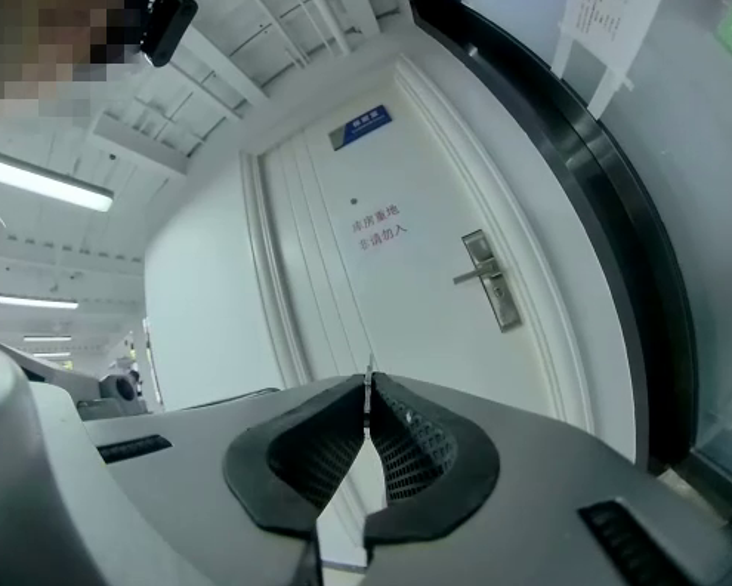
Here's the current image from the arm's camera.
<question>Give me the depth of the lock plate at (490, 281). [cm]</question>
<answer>Roughly 64.9 cm.</answer>
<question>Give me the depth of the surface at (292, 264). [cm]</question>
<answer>Roughly 90.3 cm.</answer>
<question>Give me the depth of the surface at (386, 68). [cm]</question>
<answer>Roughly 77.4 cm.</answer>
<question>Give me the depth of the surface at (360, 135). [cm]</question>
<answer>Roughly 82.9 cm.</answer>
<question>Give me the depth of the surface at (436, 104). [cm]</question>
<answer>Roughly 67.8 cm.</answer>
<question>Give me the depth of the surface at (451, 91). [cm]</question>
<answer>Roughly 66.8 cm.</answer>
